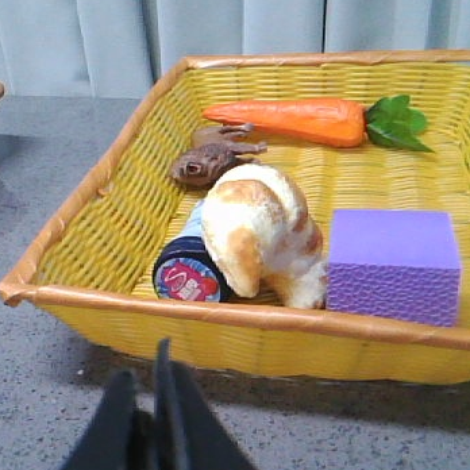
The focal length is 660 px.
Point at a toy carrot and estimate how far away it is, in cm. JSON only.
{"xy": [324, 120], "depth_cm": 56.1}
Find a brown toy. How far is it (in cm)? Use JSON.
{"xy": [216, 151], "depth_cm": 53.2}
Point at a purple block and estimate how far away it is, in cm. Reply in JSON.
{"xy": [393, 258], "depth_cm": 32.4}
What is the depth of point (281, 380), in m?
0.357
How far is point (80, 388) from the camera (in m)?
0.368
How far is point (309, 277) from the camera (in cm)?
38.4
